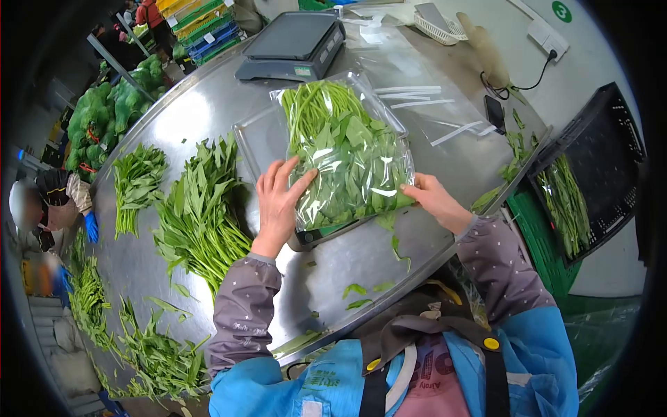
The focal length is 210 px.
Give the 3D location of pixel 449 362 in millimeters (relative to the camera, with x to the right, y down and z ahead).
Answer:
(145, 176, 175)

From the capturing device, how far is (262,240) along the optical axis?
337mm

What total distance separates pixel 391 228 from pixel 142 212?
32.15 inches

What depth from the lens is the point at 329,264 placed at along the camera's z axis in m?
0.485

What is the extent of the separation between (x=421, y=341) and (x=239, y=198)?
0.531 m

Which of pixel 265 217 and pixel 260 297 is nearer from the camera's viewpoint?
pixel 260 297

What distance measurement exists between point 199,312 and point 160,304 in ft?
0.566

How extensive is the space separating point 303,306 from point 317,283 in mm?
68

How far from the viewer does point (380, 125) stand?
37.3 centimetres

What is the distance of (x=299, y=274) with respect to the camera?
48.9cm

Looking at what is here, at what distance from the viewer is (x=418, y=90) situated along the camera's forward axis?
1.851ft

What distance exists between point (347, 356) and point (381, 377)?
75 millimetres

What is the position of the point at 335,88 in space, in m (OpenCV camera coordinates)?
(0.019, -0.284, 0.424)

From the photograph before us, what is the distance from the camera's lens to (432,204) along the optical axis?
1.016ft

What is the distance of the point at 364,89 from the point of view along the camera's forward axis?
0.444 m

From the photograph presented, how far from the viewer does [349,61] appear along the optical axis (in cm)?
62.3

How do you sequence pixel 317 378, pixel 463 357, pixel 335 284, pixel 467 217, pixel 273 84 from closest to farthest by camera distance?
pixel 463 357 → pixel 317 378 → pixel 467 217 → pixel 335 284 → pixel 273 84

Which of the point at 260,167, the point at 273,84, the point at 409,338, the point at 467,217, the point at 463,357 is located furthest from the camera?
the point at 273,84

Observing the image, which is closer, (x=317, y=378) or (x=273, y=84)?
(x=317, y=378)

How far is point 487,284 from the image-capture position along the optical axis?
26.2 cm

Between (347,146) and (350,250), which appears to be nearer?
(347,146)

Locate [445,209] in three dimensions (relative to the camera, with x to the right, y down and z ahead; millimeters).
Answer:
(182, -7, 292)

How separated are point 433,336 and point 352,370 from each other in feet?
0.426
